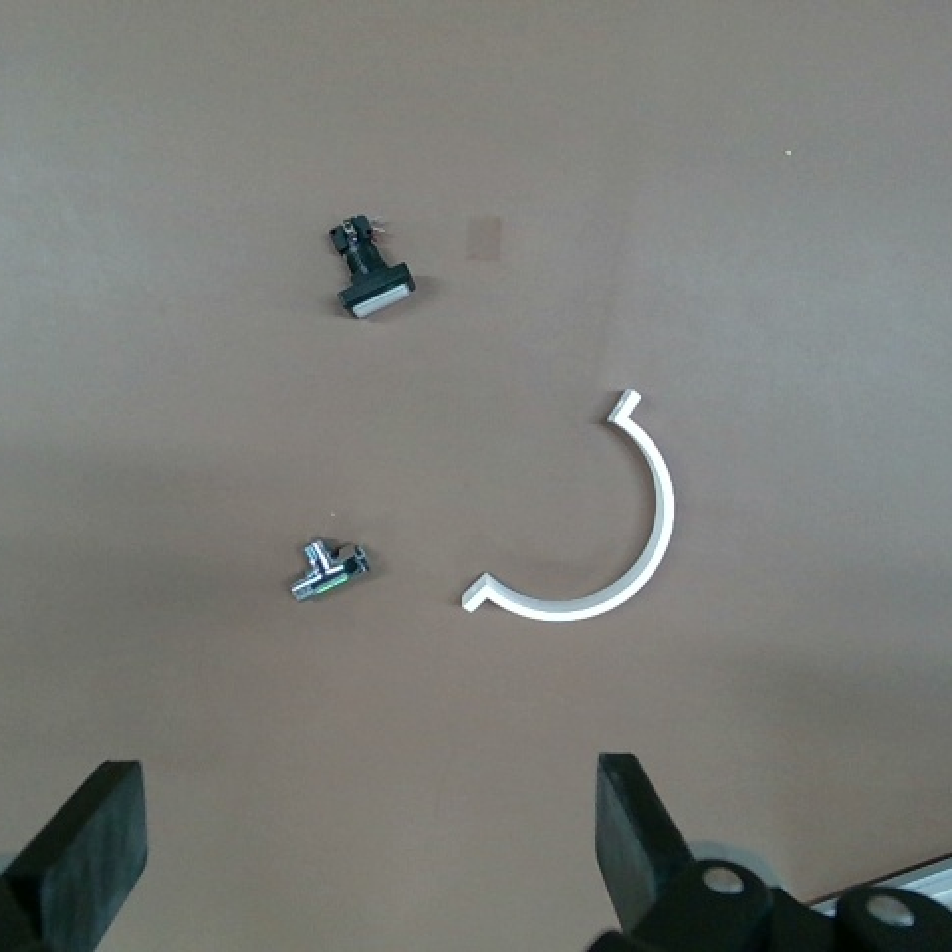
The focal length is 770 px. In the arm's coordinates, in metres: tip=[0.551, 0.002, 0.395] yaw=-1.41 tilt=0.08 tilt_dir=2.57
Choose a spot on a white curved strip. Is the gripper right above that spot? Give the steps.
White curved strip: pixel (488, 590)
Going straight down, the gripper lands at: (437, 490)
Error right in the picture ≈ 0.036 m
Error up in the picture ≈ -0.071 m
Picture right, in the arm's axes = (cos(yaw), sin(yaw)) = (cos(-1.41), sin(-1.41)) = (0.160, -0.987)
Picture up, in the arm's axes = (-sin(yaw), cos(yaw)) = (0.987, 0.160)
Move = error right × picture right + error up × picture up = 0.036 × (0.160, -0.987) + (-0.071) × (0.987, 0.160) = (-0.064, -0.047) m
New position = tip + move = (0.551, 0.002) + (-0.064, -0.047) = (0.487, -0.045) m
Length of the move = √((-0.064)² + (-0.047)²) = 0.079 m
Lined up (within 0.02 m)? 0.079 ≥ 0.02, so no
